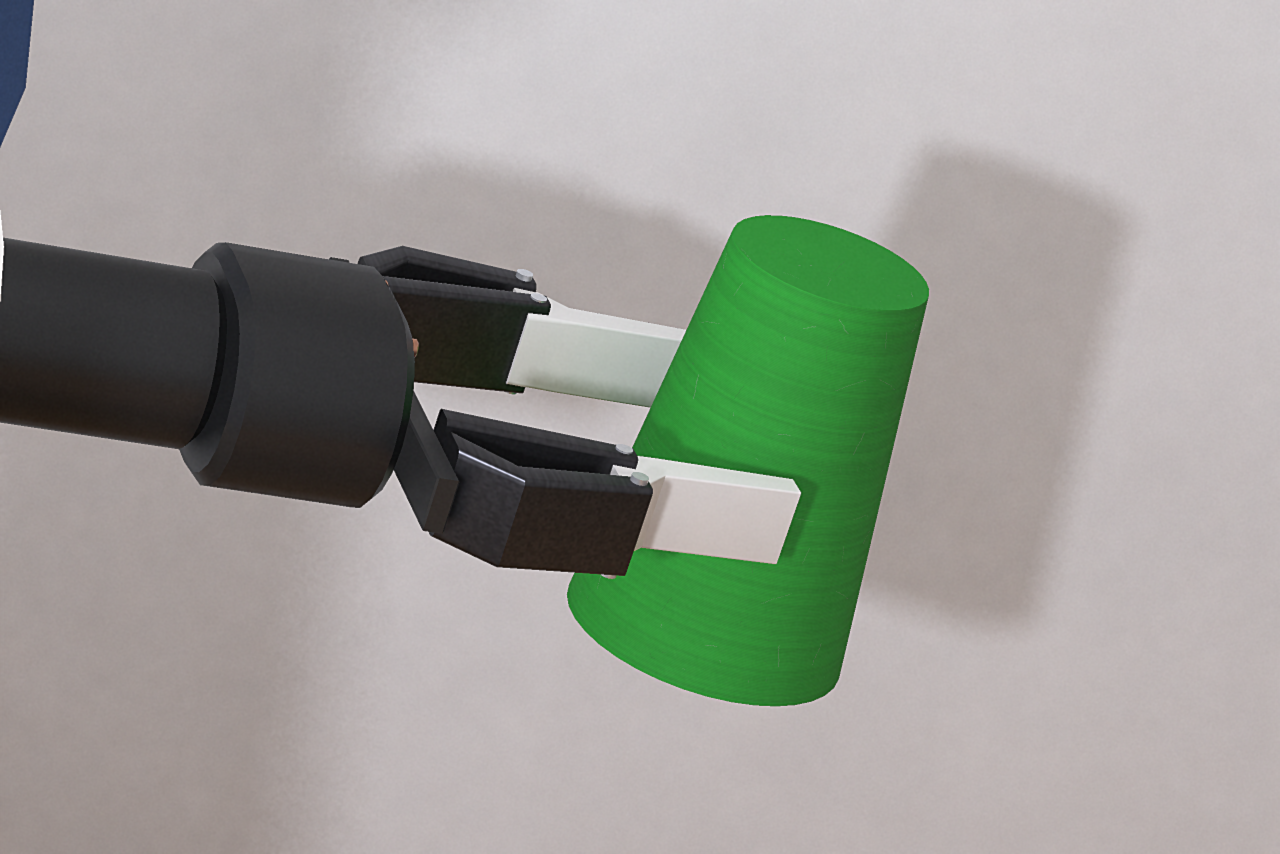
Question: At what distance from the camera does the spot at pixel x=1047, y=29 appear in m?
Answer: 1.50

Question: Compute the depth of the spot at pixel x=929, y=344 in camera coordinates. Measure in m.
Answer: 1.54

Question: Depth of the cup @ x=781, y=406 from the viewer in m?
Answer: 1.28

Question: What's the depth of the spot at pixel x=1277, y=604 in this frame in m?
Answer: 1.58

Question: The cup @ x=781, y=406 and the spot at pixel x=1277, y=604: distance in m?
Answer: 0.35

